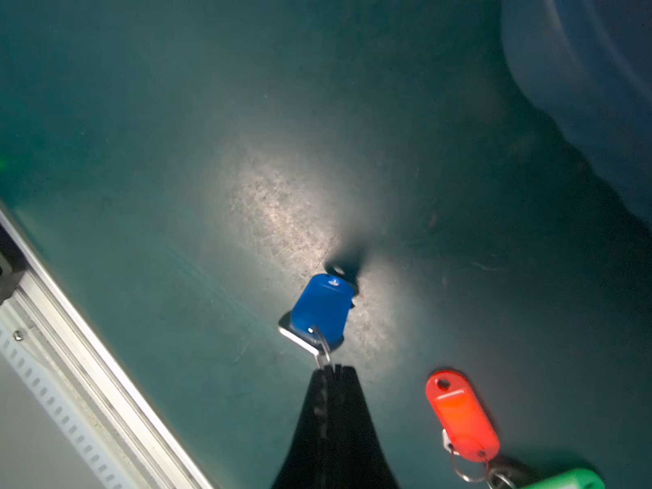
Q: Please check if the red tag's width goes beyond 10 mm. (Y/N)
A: Y
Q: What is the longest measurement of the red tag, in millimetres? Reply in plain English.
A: The true length of the red tag, not its pixel size, is 52 mm.
